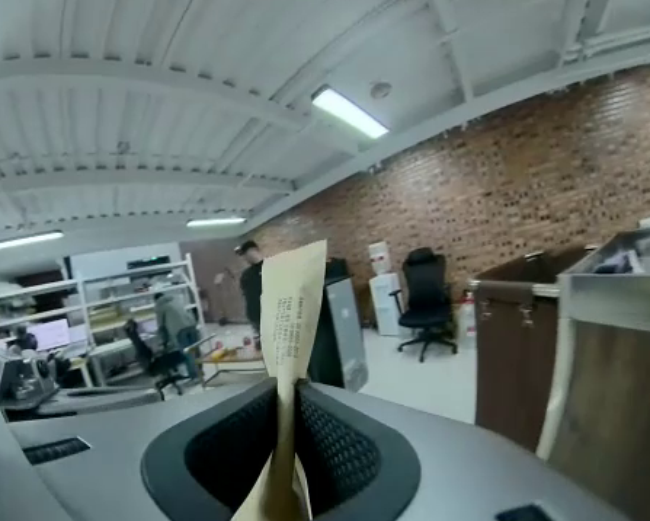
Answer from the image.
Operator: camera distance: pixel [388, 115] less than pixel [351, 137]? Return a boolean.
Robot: True
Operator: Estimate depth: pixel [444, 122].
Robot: Looks like 3.28 metres.
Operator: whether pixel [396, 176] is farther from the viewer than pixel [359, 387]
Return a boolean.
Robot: True
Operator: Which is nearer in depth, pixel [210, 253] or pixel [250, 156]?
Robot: Should be pixel [250, 156].
